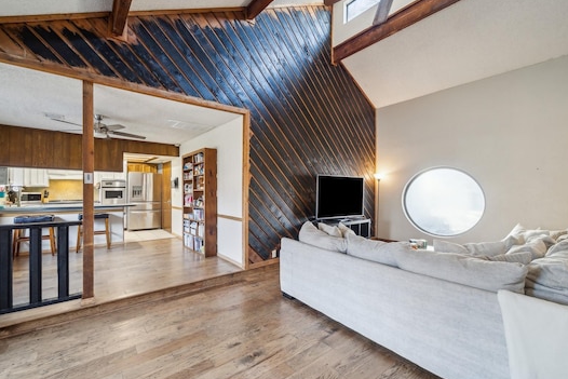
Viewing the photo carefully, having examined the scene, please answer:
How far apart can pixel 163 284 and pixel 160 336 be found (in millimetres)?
899

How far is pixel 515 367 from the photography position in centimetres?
136

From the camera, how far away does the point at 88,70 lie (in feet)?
7.48

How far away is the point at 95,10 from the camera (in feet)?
7.45

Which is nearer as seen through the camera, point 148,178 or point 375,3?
point 375,3

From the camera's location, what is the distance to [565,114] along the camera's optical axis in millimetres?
4030

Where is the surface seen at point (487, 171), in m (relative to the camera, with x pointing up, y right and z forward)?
(0.33, 3.61, 4.69)

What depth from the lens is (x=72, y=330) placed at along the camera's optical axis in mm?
2021

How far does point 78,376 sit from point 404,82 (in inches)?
253

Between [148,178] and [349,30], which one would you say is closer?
[349,30]

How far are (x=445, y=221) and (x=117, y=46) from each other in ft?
20.4

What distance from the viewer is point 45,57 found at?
207 centimetres

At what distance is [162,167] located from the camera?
7.12m

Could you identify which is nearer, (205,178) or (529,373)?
(529,373)

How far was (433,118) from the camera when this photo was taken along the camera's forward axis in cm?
529

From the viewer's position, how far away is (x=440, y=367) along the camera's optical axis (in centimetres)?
166

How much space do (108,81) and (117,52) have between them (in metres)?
0.35

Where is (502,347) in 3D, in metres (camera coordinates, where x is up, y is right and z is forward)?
(-0.88, 1.20, 1.46)

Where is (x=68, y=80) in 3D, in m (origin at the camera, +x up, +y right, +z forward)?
(1.12, -2.22, 2.36)

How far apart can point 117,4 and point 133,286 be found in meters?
2.84

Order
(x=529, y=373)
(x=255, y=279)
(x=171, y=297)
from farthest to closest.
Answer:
(x=255, y=279), (x=171, y=297), (x=529, y=373)

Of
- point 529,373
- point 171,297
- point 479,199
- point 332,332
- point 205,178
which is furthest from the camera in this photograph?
point 479,199

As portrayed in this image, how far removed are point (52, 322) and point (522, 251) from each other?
155 inches
